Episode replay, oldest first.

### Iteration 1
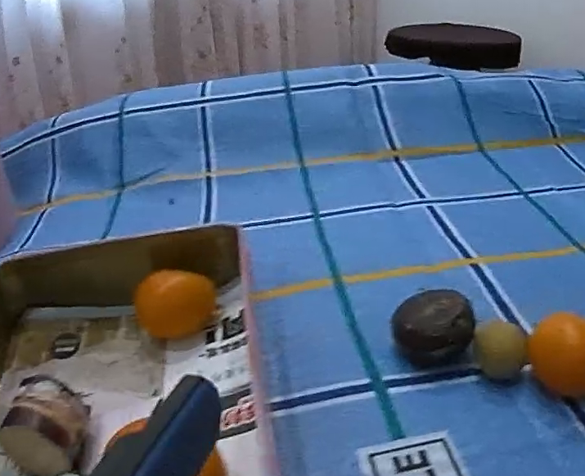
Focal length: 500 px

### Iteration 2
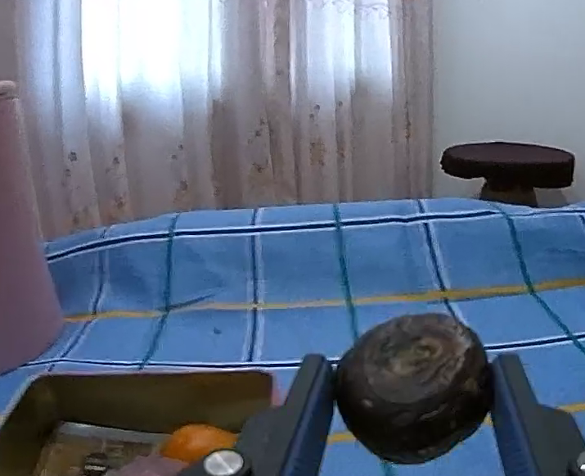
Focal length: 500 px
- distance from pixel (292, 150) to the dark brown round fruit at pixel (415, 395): 1573 millimeters
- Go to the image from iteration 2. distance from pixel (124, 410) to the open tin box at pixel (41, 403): 51 millimeters
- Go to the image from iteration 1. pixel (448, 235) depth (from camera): 303 millimeters
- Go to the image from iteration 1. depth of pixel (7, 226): 376 millimeters
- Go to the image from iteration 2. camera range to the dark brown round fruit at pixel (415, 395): 104 millimeters
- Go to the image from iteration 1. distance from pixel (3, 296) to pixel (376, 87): 344 millimeters
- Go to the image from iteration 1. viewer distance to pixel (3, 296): 249 millimeters
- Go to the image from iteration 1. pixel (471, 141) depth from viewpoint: 410 millimeters
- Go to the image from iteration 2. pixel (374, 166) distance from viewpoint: 2146 millimeters
